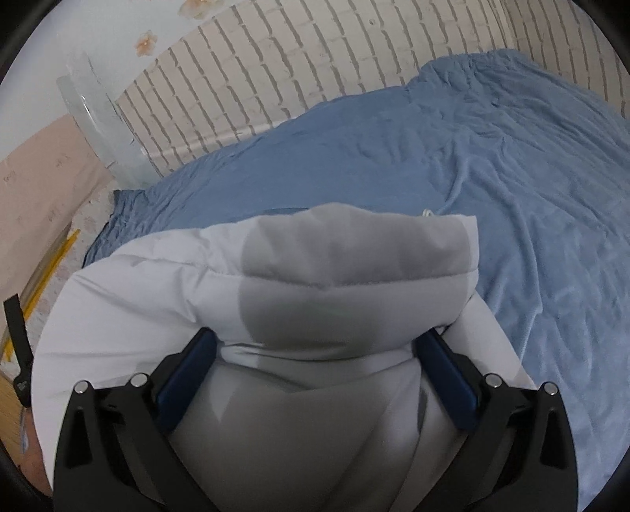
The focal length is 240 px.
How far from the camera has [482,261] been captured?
0.211 meters

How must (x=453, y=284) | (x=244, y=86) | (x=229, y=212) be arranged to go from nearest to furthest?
(x=453, y=284) → (x=229, y=212) → (x=244, y=86)

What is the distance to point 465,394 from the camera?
61 millimetres

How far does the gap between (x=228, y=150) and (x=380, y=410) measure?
969mm

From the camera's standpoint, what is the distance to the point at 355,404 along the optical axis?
0.292 feet

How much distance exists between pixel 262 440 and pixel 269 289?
0.065 metres

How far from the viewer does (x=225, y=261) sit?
101 mm

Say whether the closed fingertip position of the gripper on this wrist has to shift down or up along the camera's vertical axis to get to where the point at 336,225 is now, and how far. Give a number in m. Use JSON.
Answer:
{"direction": "up", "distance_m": 0.050}

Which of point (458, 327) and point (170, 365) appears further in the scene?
point (458, 327)

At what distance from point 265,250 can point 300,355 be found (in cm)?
4.9

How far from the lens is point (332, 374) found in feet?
0.329

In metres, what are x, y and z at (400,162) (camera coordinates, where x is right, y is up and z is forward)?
(0.152, 0.171, 0.381)

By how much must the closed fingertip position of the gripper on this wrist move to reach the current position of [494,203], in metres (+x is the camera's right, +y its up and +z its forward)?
(0.235, 0.111, 0.117)

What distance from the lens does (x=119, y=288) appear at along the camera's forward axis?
107 millimetres

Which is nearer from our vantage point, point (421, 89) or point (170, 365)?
point (170, 365)

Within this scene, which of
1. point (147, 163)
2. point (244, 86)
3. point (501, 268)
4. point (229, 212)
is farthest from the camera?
point (147, 163)

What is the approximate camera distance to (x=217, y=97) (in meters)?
0.811

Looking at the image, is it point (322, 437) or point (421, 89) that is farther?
point (421, 89)

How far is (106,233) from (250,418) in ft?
4.261

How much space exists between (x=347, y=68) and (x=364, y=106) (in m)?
0.334

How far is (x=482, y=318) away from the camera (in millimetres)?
96

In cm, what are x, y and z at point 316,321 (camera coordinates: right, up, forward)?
(0.1, -2.5, 9.6)

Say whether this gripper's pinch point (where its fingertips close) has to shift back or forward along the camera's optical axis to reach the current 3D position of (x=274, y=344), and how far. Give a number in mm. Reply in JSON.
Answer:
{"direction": "back", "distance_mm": 26}

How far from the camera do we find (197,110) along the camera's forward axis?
2.761ft

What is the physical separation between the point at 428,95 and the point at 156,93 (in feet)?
3.709

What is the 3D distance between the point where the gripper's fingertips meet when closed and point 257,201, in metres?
0.391

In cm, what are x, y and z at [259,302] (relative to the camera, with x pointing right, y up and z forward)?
(-2.3, -1.8, 9.7)
